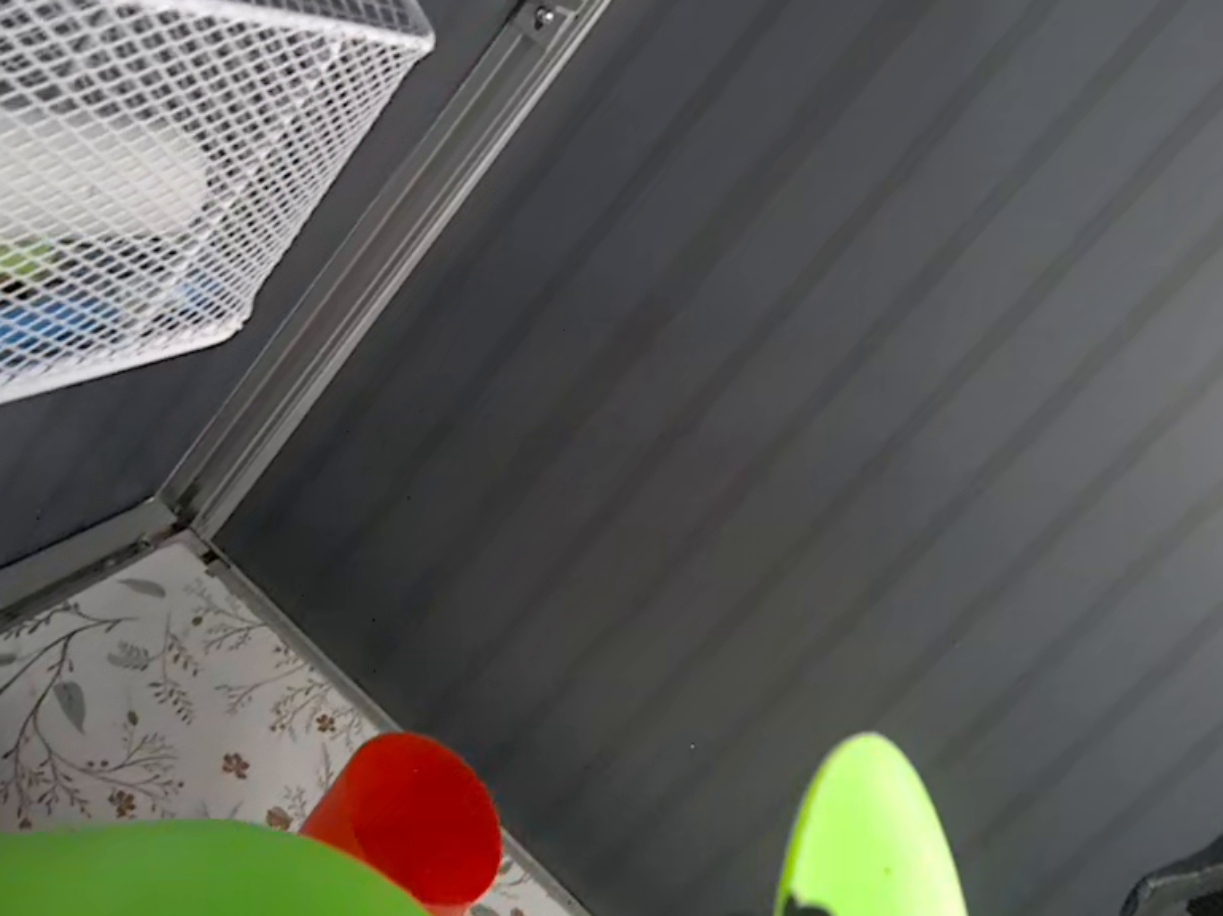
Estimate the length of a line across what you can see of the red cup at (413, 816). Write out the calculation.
Physical span ≈ 8.4 cm
Endpoints: (342, 770), (498, 872)
Apparent span = sqrt((498 - 342)^2 + (872 - 770)^2) = 186 px
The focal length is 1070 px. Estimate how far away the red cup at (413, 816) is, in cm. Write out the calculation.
Depth = focal length * physical span / apparent span = 1070 * 8.4 / 186 = 48.3 cm
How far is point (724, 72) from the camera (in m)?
0.695
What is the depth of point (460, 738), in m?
0.812
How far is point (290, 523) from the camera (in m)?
0.803
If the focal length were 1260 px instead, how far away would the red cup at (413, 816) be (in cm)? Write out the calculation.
Depth = focal length * physical span / apparent span = 1260 * 8.4 / 186 = 56.9 cm
